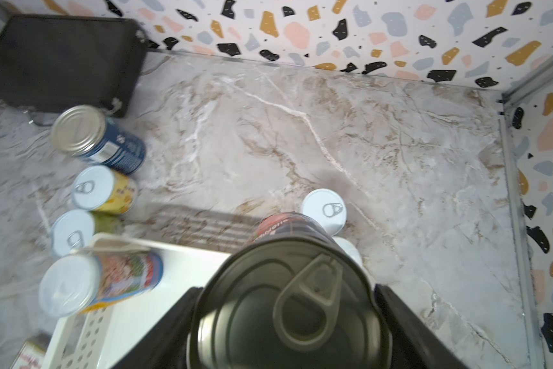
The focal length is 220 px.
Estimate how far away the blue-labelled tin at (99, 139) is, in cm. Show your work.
True span ≈ 7.6 cm
Opposite edges: (91, 162), (107, 117)
Span in the image = √((107 - 91)² + (162 - 117)²) = 48 px
Distance = focal length × true span / span in the image = 220 × 7.6 / 48 = 34.8 cm
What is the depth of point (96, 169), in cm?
38.4
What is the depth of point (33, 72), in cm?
44.9
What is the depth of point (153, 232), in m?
0.412
